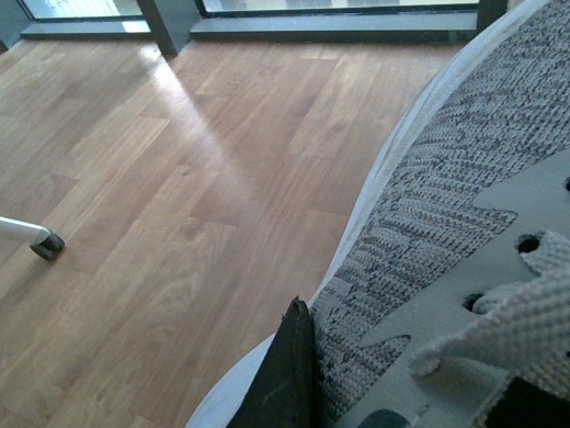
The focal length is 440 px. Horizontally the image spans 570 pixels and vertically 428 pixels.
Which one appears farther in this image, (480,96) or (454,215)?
(480,96)

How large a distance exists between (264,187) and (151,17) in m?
0.741

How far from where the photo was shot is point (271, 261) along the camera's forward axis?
2.354 feet

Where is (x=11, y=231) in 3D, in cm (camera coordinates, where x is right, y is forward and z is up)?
(-45.9, 71.4, -2.9)

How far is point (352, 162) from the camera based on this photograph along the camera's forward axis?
0.822 meters

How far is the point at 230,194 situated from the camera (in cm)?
85.2

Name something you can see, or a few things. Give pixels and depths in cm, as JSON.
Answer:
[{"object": "grey knit sneaker", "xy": [491, 172], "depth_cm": 8.7}, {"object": "wood floor", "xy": [141, 172], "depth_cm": 98.2}]

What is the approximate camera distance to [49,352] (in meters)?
0.710

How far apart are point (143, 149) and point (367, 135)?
1.759 feet

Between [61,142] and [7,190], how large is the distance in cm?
19.4

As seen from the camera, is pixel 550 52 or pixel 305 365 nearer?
pixel 305 365

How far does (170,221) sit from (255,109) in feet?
1.177

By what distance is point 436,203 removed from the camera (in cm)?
8.8

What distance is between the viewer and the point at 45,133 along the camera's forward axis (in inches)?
48.66

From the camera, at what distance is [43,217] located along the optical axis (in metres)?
0.957

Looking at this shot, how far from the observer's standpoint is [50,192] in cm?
101.9

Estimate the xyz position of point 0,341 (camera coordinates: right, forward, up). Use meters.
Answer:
(-0.508, 0.754, -0.228)

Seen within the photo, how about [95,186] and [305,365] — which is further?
[95,186]
